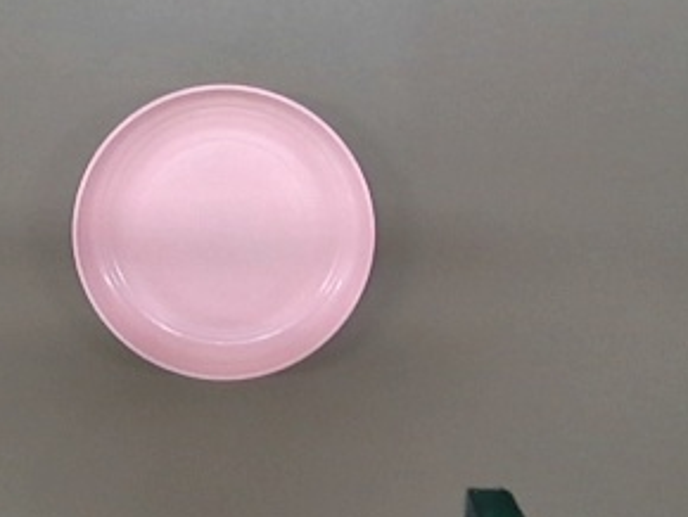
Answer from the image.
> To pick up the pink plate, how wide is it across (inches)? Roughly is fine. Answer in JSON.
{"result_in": 8}
